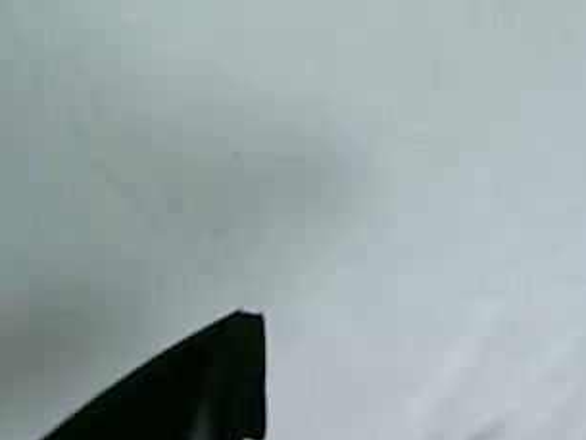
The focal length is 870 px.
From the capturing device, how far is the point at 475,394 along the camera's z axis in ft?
0.624

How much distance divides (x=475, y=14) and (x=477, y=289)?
72 mm

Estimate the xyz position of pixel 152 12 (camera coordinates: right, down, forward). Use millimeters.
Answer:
(-31, -45, 190)

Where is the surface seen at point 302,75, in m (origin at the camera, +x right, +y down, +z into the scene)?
(0.002, -0.033, 0.199)

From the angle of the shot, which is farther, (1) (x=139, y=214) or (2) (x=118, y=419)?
(1) (x=139, y=214)

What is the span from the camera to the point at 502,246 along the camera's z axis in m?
0.204

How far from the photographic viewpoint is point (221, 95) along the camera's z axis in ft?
0.625

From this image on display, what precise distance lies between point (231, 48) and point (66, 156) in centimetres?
4.6

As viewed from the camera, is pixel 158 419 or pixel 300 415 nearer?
pixel 158 419

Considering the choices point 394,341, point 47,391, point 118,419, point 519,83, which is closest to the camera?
point 118,419

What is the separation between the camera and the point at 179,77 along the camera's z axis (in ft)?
0.616

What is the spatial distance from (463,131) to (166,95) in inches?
2.86

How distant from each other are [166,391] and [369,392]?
77mm

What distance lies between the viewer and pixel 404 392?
0.605 feet

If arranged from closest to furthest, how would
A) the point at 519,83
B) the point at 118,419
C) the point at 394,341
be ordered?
1. the point at 118,419
2. the point at 394,341
3. the point at 519,83

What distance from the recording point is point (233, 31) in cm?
19.6

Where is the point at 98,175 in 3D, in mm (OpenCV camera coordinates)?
(-39, -9, 175)

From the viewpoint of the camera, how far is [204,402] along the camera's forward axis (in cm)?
11.1

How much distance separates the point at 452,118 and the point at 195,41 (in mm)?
65

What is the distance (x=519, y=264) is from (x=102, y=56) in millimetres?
105

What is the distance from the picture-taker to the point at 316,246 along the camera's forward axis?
18.7 centimetres

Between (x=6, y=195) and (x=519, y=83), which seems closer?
(x=6, y=195)

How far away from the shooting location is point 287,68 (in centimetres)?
19.8
